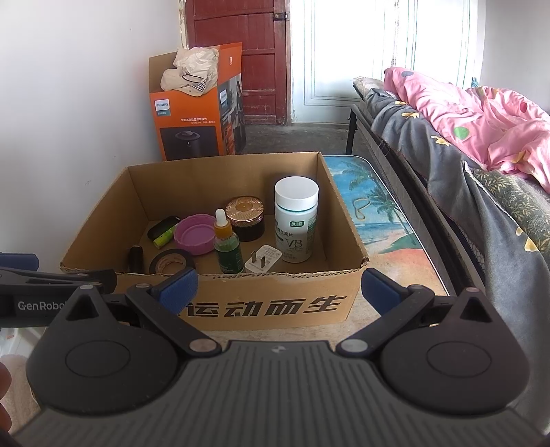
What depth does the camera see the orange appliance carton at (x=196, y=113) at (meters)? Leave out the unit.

1.230

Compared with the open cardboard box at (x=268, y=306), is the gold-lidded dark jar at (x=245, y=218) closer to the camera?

No.

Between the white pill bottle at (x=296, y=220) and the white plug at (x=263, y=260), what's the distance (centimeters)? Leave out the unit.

6.0

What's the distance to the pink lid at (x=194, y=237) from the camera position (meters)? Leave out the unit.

0.374

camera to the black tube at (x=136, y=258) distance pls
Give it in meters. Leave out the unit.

0.322

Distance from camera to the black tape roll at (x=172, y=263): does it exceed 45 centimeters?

No.

